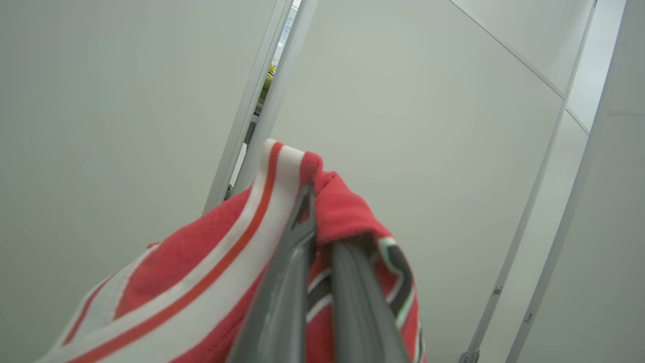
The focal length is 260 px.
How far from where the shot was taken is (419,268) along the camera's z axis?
82.1 cm

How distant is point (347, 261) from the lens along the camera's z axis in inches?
2.71

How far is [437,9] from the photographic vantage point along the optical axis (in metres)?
0.65

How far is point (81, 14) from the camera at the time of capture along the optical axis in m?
0.39

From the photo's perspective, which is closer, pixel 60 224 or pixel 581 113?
pixel 60 224

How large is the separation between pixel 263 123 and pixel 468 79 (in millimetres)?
618

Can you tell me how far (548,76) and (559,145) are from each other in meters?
0.26

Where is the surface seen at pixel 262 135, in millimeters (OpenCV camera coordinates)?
(-129, -99, 546)

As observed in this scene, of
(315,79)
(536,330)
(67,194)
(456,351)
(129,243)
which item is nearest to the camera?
(67,194)

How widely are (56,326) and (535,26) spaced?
147.9 centimetres

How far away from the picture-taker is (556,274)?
870mm

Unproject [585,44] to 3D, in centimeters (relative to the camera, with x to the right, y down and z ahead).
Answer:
(99.2, -51.6, 90.1)

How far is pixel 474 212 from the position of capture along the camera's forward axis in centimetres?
87.9

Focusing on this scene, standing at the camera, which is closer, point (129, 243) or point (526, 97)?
point (129, 243)

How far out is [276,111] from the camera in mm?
552

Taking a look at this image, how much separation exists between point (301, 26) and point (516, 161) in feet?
2.89

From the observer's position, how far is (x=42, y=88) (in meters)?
0.38

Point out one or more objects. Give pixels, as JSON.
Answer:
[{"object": "striped red jersey", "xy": [225, 254]}]
